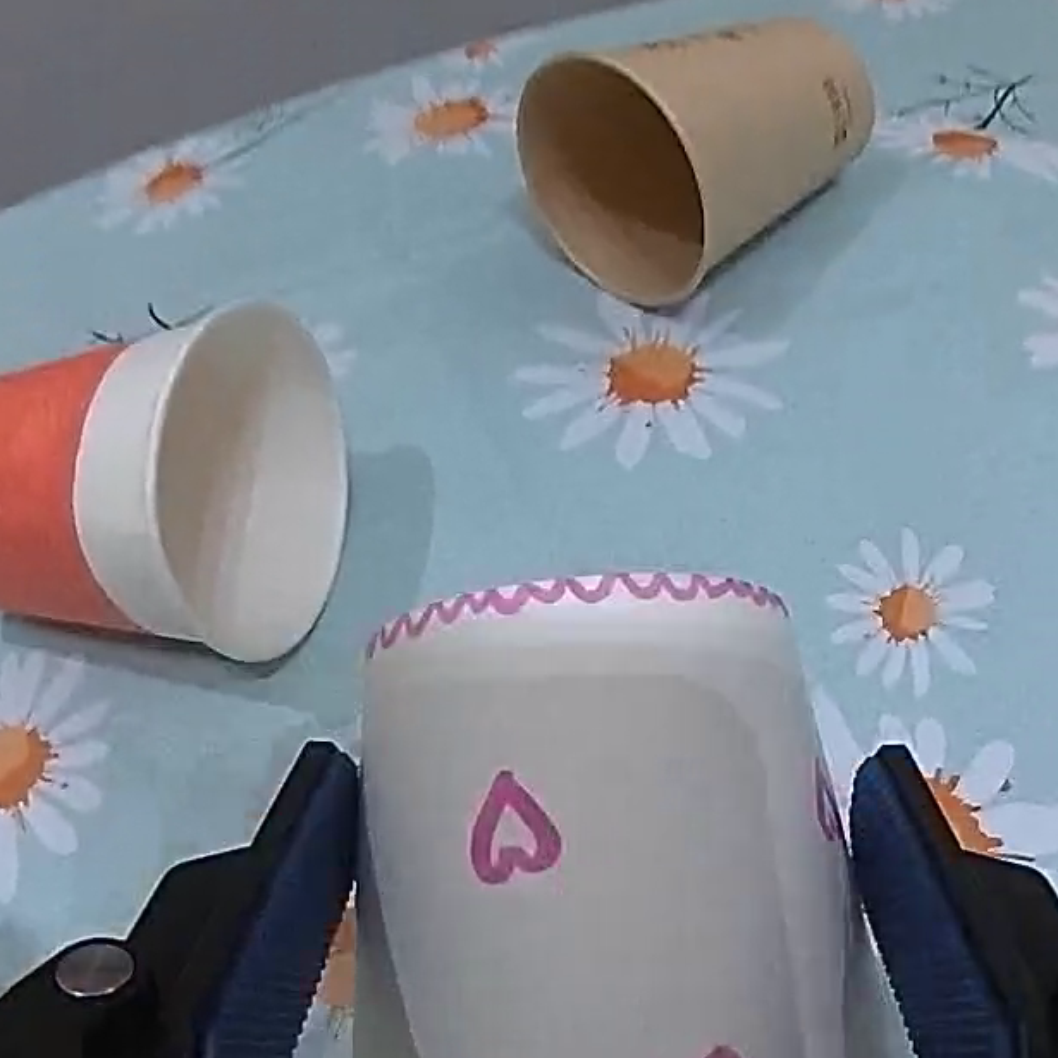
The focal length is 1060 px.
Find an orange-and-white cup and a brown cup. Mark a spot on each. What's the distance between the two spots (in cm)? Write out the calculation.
Orange-and-white cup: at (157, 487), depth ≈ 17.1 cm
Brown cup: at (625, 160), depth ≈ 29.1 cm
Gap across the image ≈ 12.6 cm
Depth gap = 29.1 - 17.1 = 12.0 cm
Total distance = √(gap across the image² + depth gap²) = √(12.6² + 12.0²) = 17.4 cm
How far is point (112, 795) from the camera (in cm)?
20.2
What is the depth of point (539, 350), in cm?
27.5
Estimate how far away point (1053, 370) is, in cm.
25.6
